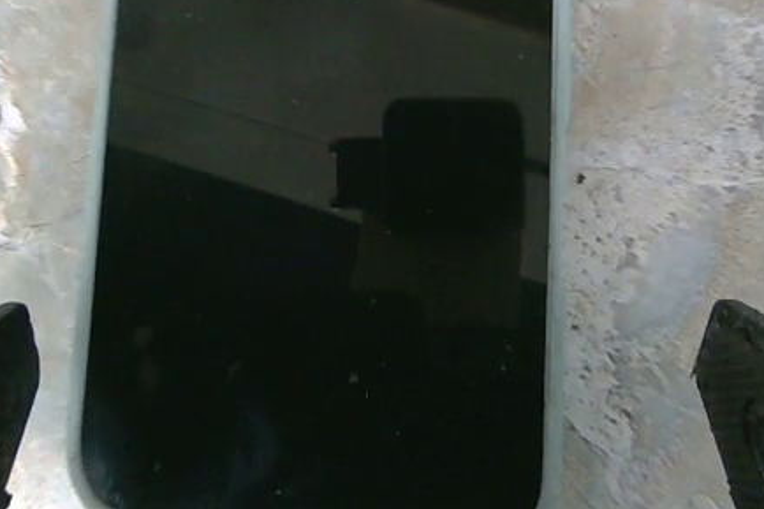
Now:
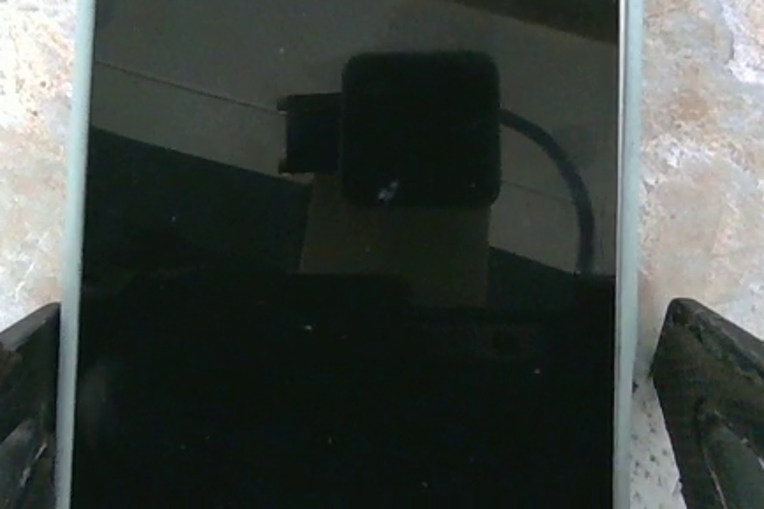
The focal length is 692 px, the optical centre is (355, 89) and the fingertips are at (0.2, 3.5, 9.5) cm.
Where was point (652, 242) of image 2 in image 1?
[597, 56]
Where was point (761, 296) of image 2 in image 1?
[693, 102]
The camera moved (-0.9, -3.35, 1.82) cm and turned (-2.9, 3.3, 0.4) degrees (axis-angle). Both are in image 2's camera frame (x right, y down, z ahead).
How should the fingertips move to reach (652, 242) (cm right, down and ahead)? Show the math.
Match in image 1: (597, 56)
Lens distortion: small
Without the rotation = (597, 56) rotated by (2.9, -3.3, -0.4) degrees = (554, 20)
Parallax in y = 20 - 242 = -222 px
Pixels from centre = 20 - 89 = -69 px
Depth = (focal length · move down - pixels from centre · move ahead) / parallax = (692 · (-3.35) - (-69) · 1.82) / (-222) = (-2318.2 - (-125.58)) / (-222) = -2192.62 / (-222) = 9.9 cm
Right of the camera = (x - centre x) · depth / focal length = (652 - 355) · 9.9 / 692 = 4.2 cm
Down from the camera = (y - centre y) · depth / focal length = (242 - 89) · 9.9 / 692 = 2.2 cm
From the fingertips = (right, down, depth) - fingertips = (4.2, 2.2, 9.9) - (0.2, 3.5, 9.5) = (4.0, -1.3, 0.4) cm
Between the fingers? maybe
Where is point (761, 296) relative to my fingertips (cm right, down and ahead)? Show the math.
Match in image 1: (693, 102)
Lens distortion: small
Without the rotation = (693, 102) rotated by (2.9, -3.3, -0.4) degrees = (645, 65)
Parallax in y = 65 - 296 = -231 px
Pixels from centre = 65 - 89 = -24 px
Depth = (focal length · move down - pixels from centre · move ahead) / parallax = (692 · (-3.35) - (-24) · 1.82) / (-231) = (-2318.2 - (-43.68)) / (-231) = -2274.52 / (-231) = 9.8 cm
Right of the camera = (x - centre x) · depth / focal length = (761 - 355) · 9.8 / 692 = 5.7 cm
Down from the camera = (y - centre y) · depth / focal length = (296 - 89) · 9.8 / 692 = 2.9 cm
From the fingertips = (right, down, depth) - fingertips = (5.7, 2.9, 9.8) - (0.2, 3.5, 9.5) = (5.5, -0.6, 0.3) cm
Between the fingers? no
